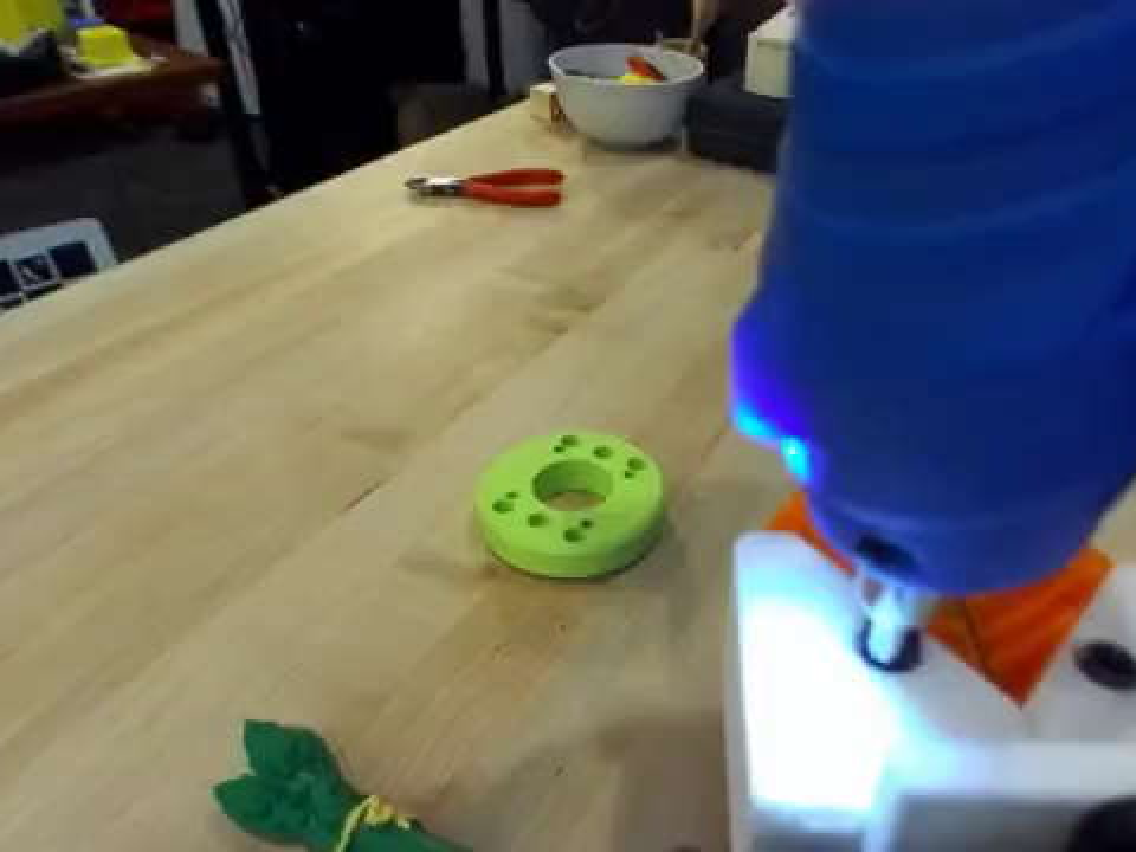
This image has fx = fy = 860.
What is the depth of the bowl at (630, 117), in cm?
82.0
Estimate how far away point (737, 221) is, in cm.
73.0
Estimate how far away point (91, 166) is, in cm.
312.3
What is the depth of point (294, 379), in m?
0.505
